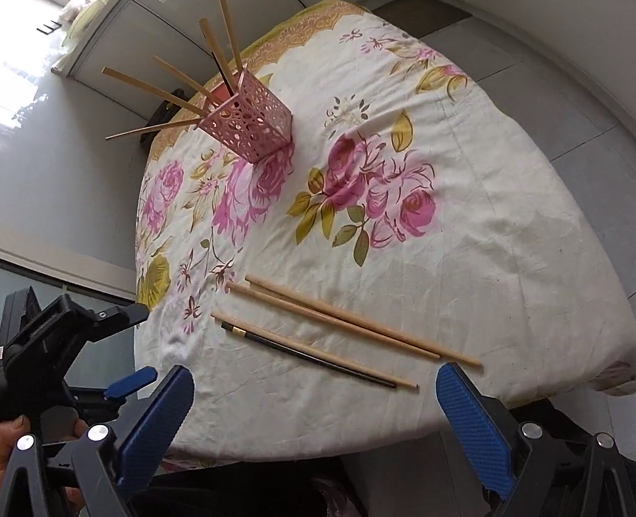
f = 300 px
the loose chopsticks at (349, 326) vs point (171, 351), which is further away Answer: point (171, 351)
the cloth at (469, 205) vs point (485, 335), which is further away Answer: cloth at (469, 205)
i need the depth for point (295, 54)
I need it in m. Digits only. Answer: 0.448
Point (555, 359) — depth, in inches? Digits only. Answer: 5.4
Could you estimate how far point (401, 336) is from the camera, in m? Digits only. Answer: 0.203
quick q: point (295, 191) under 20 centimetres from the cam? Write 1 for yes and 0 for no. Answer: 0
